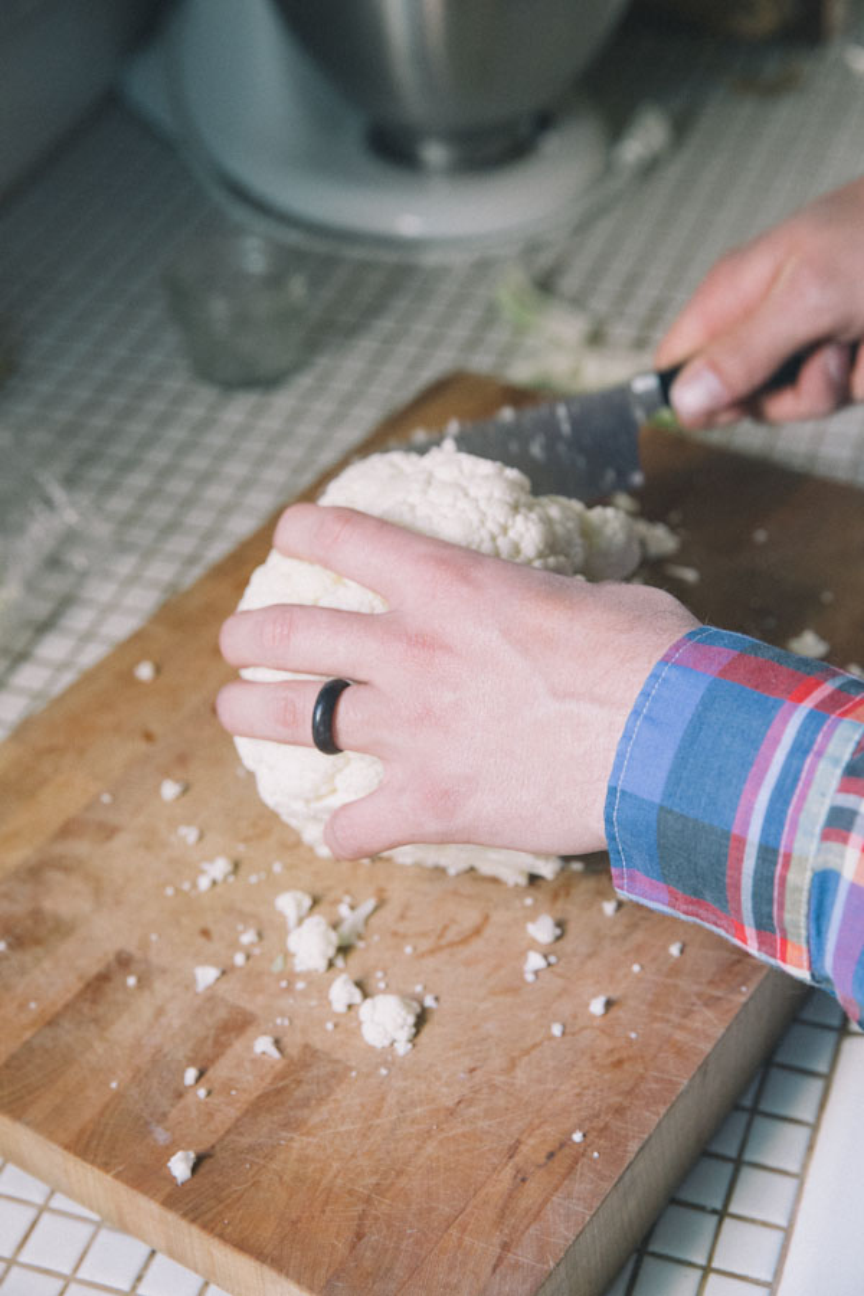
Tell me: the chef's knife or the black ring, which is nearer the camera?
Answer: black ring
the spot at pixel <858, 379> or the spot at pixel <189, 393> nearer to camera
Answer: spot at pixel <858, 379>
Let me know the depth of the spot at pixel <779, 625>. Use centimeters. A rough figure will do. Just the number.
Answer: 99
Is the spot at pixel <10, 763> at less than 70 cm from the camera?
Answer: no
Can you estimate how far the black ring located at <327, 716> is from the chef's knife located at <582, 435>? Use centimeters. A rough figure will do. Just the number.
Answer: 24
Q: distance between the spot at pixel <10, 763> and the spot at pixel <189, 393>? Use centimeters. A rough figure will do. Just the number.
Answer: 40
